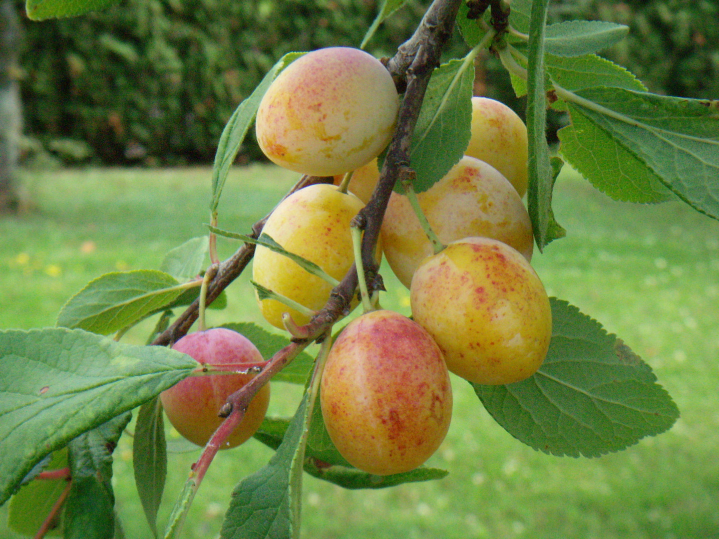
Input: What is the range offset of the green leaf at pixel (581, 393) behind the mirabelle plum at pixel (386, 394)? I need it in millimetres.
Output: 52
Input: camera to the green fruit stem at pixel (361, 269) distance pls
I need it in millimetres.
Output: 257
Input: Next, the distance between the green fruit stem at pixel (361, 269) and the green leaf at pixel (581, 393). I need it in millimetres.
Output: 82
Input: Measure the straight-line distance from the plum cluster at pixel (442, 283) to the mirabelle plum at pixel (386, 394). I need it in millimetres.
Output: 32
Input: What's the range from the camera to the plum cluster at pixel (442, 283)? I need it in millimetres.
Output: 257
